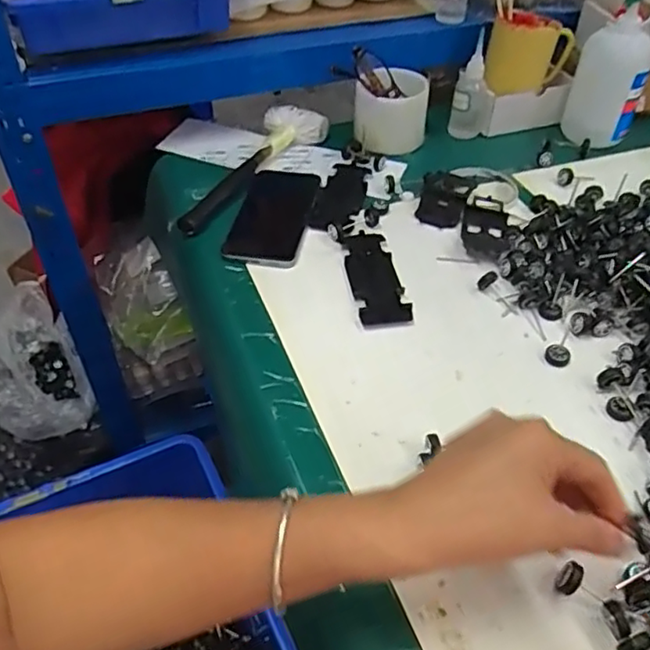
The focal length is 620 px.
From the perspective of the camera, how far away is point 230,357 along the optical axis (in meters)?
1.038

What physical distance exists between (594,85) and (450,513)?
0.644 meters

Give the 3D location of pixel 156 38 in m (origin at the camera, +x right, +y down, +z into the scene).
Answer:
(-0.190, -0.321, 0.690)

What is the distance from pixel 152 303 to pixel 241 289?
35.7cm

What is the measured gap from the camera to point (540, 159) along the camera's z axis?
744mm

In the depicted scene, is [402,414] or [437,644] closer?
[437,644]

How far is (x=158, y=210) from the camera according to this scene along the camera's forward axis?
851 mm

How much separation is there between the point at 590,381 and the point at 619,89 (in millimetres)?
418

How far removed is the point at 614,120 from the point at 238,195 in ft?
1.544

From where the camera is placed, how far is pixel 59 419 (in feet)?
3.621

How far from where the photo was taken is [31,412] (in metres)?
1.074

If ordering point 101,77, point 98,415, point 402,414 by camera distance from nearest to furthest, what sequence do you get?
point 402,414
point 101,77
point 98,415

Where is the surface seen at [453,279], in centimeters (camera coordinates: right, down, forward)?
(12.3, -4.3, 58.8)

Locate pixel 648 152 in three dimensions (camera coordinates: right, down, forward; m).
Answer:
(0.413, -0.220, 0.784)

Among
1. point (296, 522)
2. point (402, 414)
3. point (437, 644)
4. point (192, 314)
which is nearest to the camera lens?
point (296, 522)

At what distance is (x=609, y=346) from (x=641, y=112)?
0.476 m

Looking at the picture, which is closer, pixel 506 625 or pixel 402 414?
pixel 506 625

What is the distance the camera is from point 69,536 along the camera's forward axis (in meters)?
0.309

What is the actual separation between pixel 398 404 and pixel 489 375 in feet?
0.266

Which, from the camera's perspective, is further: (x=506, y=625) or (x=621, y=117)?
(x=621, y=117)

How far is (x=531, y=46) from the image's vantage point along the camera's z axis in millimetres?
754

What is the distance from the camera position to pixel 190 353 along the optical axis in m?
1.009

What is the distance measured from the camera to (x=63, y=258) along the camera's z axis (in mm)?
798
